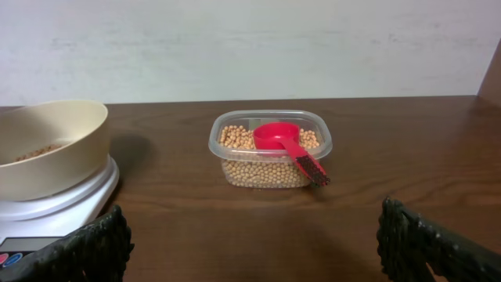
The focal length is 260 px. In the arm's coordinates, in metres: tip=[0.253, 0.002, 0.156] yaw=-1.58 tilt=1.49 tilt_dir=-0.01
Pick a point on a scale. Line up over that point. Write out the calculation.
Scale: at (39, 220)
Where the gripper would land: below the picture
Offset right in the picture ≈ -0.240 m
Offset up in the picture ≈ 0.135 m
Picture right, in the arm's axes = (cos(yaw), sin(yaw)) = (cos(-1.58), sin(-1.58)) = (-0.009, -1.000)
Picture up, in the arm's axes = (-sin(yaw), cos(yaw)) = (1.000, -0.009)
Move = offset right * picture right + offset up * picture up = -0.240 * (-0.009, -1.000) + 0.135 * (1.000, -0.009) = (0.137, 0.239) m
Goal = tip + move = (0.253, 0.002) + (0.137, 0.239) = (0.390, 0.241) m
Length of the move = sqrt(0.137^2 + 0.239^2) = 0.275 m
Lined up before moving (within 0.02 m)? 0.275 >= 0.02, so no
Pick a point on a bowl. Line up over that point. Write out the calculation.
Bowl: at (66, 124)
Where the gripper would land: below the picture
Offset right in the picture ≈ -0.275 m
Offset up in the picture ≈ 0.270 m
Picture right, in the arm's axes = (cos(yaw), sin(yaw)) = (cos(-1.58), sin(-1.58)) = (-0.009, -1.000)
Picture up, in the arm's axes = (-sin(yaw), cos(yaw)) = (1.000, -0.009)
Move = offset right * picture right + offset up * picture up = -0.275 * (-0.009, -1.000) + 0.270 * (1.000, -0.009) = (0.272, 0.273) m
Goal = tip + move = (0.253, 0.002) + (0.272, 0.273) = (0.525, 0.275) m
Length of the move = sqrt(0.272^2 + 0.273^2) = 0.385 m
Lined up before moving (within 0.02 m)? 0.385 >= 0.02, so no
